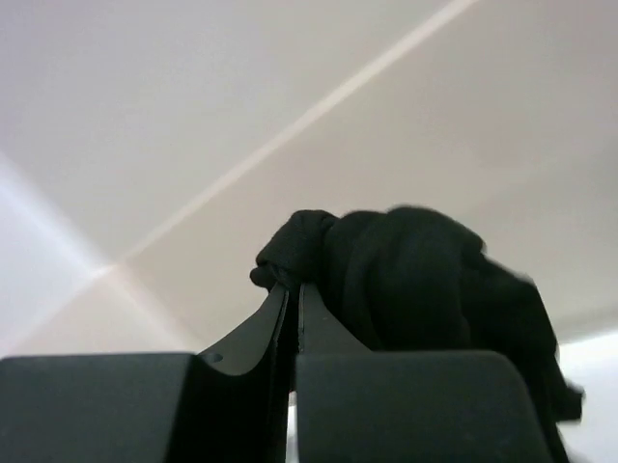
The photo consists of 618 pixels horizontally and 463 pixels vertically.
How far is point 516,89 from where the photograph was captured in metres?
0.453

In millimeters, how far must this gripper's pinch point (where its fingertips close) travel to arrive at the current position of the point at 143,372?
117

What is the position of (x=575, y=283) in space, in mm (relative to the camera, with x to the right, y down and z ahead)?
(410, 75, 581)

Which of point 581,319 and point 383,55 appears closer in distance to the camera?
point 383,55

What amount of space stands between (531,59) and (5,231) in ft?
3.263

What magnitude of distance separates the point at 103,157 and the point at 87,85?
12.7cm

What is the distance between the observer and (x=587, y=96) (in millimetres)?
439

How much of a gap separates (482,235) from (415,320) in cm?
50.0

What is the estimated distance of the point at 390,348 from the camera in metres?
0.129

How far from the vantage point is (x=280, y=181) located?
0.612 meters

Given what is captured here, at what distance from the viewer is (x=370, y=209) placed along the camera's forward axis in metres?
0.601

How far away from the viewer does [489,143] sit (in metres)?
0.497

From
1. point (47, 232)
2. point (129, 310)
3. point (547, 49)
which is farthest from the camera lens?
point (129, 310)

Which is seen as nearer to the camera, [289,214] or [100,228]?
[289,214]

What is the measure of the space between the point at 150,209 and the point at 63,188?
192 millimetres

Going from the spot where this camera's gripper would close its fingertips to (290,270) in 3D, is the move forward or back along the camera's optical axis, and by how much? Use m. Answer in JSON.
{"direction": "back", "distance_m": 0.020}

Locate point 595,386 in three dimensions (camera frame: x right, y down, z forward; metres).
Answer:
(0.413, 0.220, 0.544)

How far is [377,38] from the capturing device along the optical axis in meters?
0.461

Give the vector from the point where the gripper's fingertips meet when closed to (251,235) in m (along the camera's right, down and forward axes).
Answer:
(-0.103, -0.018, 0.545)

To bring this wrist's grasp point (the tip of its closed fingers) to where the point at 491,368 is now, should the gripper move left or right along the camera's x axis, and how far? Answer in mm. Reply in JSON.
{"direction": "right", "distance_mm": 21}

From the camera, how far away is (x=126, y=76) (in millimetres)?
571

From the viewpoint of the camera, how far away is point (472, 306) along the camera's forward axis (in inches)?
5.51

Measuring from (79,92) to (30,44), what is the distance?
0.091m

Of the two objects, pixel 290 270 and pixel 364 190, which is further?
pixel 364 190

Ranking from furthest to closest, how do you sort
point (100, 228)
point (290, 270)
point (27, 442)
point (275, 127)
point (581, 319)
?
1. point (100, 228)
2. point (581, 319)
3. point (275, 127)
4. point (290, 270)
5. point (27, 442)

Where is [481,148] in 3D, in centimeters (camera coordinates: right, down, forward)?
(22.8, -11.6, 50.4)

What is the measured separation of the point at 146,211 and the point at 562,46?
2.276ft
